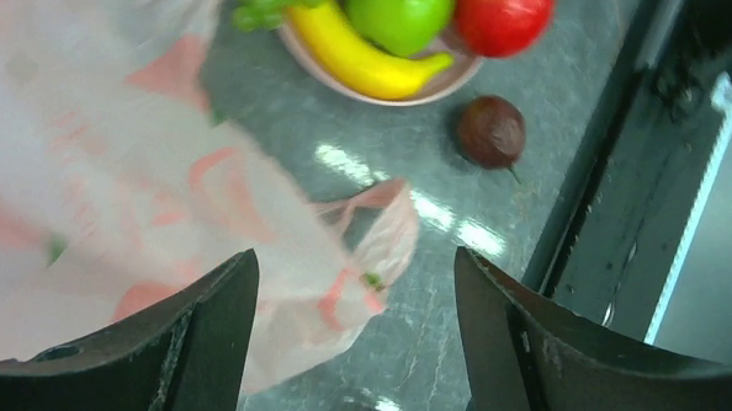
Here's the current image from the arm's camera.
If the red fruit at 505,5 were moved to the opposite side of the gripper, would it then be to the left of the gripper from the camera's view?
yes

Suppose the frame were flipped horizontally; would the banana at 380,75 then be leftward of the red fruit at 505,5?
no

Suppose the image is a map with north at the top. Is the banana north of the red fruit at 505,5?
no

